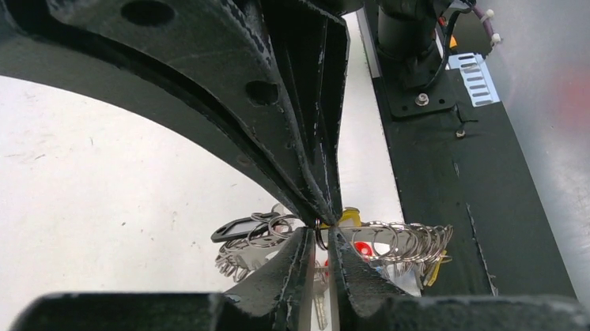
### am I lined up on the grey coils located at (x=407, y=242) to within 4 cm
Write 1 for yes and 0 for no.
0

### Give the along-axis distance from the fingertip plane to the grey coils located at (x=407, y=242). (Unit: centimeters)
1.2 cm

